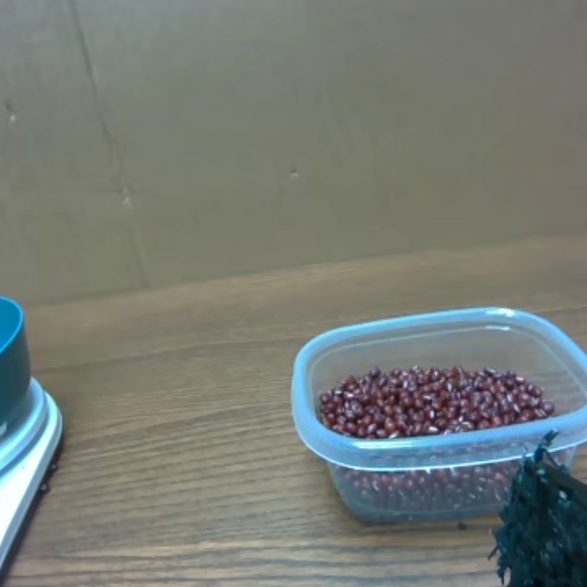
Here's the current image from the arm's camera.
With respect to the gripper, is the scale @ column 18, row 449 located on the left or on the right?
The answer is left.
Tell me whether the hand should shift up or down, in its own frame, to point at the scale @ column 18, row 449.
Move down.
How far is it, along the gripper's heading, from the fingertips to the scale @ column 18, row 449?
20.3 centimetres ahead.
